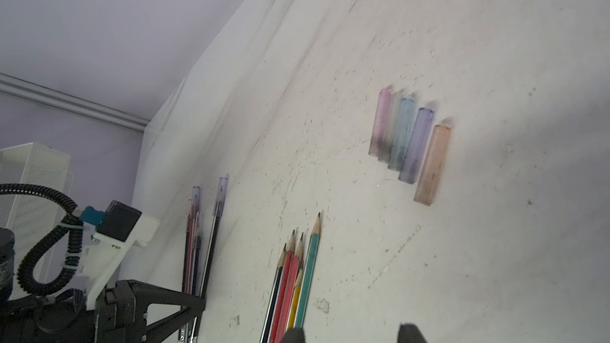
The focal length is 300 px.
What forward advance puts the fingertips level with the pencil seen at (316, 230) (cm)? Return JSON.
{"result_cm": 13.5}
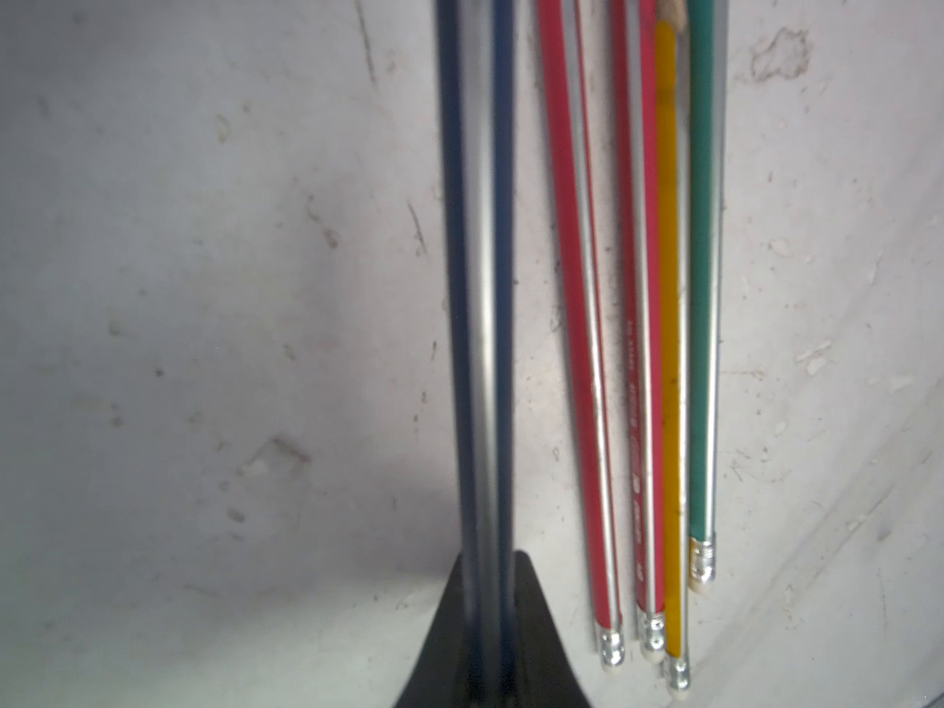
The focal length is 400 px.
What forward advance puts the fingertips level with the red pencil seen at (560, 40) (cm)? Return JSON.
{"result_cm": 2.3}
